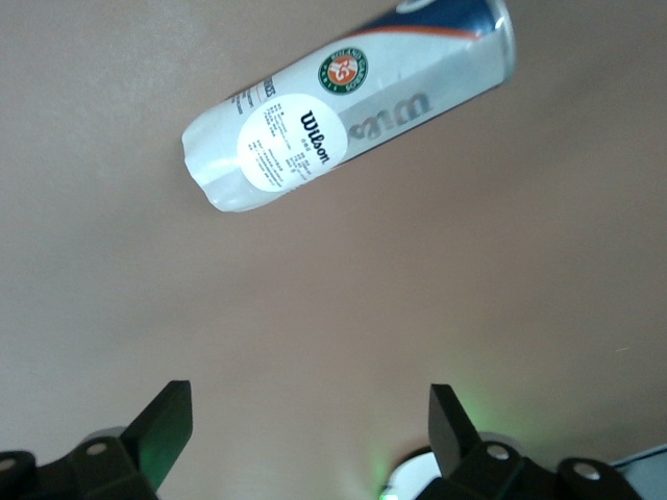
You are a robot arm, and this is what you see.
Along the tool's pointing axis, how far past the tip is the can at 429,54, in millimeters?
The can at 429,54 is 81 millimeters ahead.
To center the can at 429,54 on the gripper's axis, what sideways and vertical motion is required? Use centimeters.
You'd move 6.3 centimeters to the right and 17.0 centimeters up.
